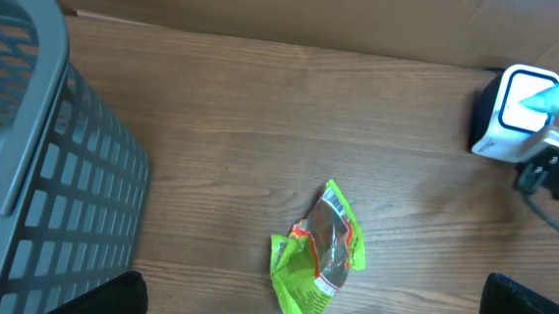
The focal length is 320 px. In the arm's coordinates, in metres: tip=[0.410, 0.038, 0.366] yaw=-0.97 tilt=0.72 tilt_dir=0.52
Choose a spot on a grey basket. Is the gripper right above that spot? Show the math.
Grey basket: at (71, 162)
Spot straight below the gripper: (289, 269)
Offset right in the image: about -0.194 m
Offset up in the image: about 0.090 m
Image right, in the arm's axes = (cos(yaw), sin(yaw)) = (cos(-0.97), sin(-0.97)) = (0.565, -0.825)
Image up, in the arm's axes = (-sin(yaw), cos(yaw)) = (0.825, 0.565)
Move = offset right * image right + offset up * image up = -0.194 * (0.565, -0.825) + 0.090 * (0.825, 0.565) = (-0.035, 0.211) m
Target = tip + move = (0.410, 0.038) + (-0.035, 0.211) = (0.375, 0.249) m
Distance to move = sqrt((-0.035)^2 + 0.211^2) = 0.214 m
Lined up (within 0.02 m)? 0.214 >= 0.02, so no
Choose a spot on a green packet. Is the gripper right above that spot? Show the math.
Green packet: at (315, 255)
Spot straight below the gripper: (289, 269)
Offset right in the image: about 0.032 m
Offset up in the image: about 0.018 m
Image right, in the arm's axes = (cos(yaw), sin(yaw)) = (cos(-0.97), sin(-0.97)) = (0.565, -0.825)
Image up, in the arm's axes = (-sin(yaw), cos(yaw)) = (0.825, 0.565)
Move = offset right * image right + offset up * image up = 0.032 * (0.565, -0.825) + 0.018 * (0.825, 0.565) = (0.033, -0.016) m
Target = tip + move = (0.410, 0.038) + (0.033, -0.016) = (0.443, 0.022) m
Distance to move = sqrt(0.033^2 + (-0.016)^2) = 0.037 m
Lined up (within 0.02 m)? 0.037 >= 0.02, so no
